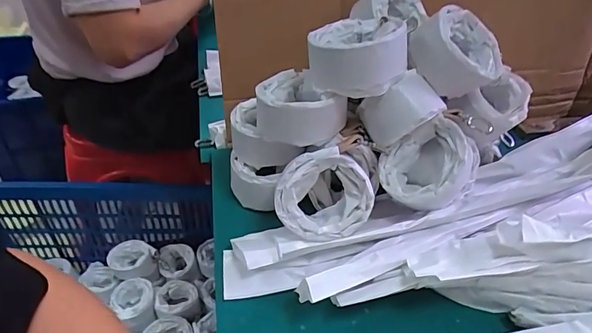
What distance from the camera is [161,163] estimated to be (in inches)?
39.62

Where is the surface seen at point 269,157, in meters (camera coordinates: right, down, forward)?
(-0.030, -0.011, 0.483)

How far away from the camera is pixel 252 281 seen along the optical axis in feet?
1.483

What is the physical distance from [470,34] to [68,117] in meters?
0.868

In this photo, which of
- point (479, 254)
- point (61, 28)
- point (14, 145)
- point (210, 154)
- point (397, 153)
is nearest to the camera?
point (479, 254)

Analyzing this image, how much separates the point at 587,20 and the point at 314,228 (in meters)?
0.561

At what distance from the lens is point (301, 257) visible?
0.449m

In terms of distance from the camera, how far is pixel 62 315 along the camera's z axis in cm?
30.2

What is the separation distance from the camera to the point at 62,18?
759 mm

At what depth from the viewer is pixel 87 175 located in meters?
1.036

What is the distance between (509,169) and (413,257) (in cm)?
24.3

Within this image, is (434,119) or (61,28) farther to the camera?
(61,28)

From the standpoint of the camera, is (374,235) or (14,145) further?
(14,145)

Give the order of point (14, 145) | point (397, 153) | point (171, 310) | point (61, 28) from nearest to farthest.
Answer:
point (397, 153) < point (61, 28) < point (171, 310) < point (14, 145)

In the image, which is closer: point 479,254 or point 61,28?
point 479,254

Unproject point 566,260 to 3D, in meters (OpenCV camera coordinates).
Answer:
(0.260, 0.090, 0.407)

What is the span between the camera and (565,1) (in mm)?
649

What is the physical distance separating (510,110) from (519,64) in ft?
0.643

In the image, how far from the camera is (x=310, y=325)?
422 mm

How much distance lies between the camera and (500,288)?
0.419 meters

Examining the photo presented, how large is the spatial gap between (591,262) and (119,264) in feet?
3.218

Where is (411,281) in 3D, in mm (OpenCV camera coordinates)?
(111, 110, 407)

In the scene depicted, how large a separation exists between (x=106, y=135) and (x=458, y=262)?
32.72 inches
